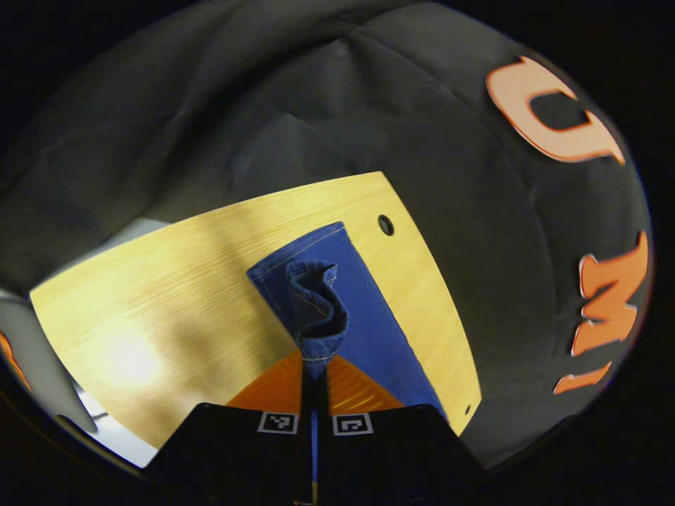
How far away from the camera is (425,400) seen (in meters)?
0.427

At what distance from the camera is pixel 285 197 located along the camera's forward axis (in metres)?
0.374

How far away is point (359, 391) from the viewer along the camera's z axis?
87 millimetres

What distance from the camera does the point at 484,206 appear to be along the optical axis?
0.449 metres

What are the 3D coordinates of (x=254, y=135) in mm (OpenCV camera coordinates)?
(-272, -461, 639)

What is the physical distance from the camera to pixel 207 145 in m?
0.633

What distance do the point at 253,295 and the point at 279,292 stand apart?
0.038m

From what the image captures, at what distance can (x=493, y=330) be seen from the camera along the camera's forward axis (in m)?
0.553

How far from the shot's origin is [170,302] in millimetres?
205

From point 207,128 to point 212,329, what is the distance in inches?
27.16

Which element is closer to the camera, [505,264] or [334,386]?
[334,386]

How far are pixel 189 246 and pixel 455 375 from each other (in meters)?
0.821

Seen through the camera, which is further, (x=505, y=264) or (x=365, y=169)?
(x=365, y=169)

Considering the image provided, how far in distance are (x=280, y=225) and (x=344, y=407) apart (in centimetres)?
31.3

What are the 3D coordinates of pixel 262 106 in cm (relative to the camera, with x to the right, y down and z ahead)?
(-21.7, -52.3, 53.2)

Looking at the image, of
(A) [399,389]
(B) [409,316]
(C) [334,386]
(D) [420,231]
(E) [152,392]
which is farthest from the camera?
(D) [420,231]

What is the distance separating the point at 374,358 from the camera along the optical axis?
14.56 inches

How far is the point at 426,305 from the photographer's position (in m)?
0.551

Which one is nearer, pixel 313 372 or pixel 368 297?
pixel 313 372

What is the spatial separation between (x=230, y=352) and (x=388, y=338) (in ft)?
0.983

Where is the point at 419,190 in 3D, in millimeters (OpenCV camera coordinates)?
(232, -199, 581)

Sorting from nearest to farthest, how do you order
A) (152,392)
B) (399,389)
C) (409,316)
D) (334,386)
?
(334,386)
(152,392)
(399,389)
(409,316)

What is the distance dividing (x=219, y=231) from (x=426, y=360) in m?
0.558
